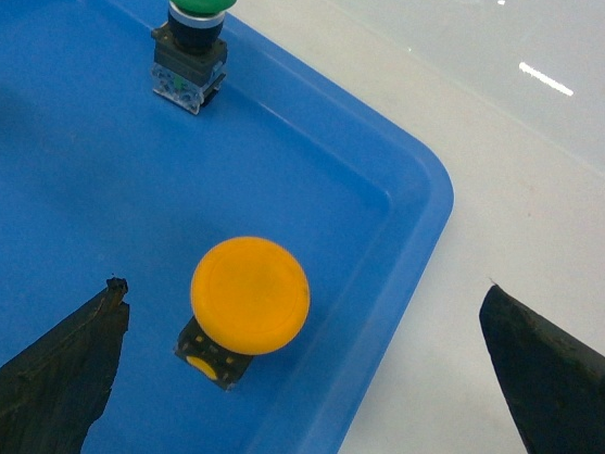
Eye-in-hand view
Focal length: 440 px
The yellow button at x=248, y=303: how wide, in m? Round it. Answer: 0.04 meters
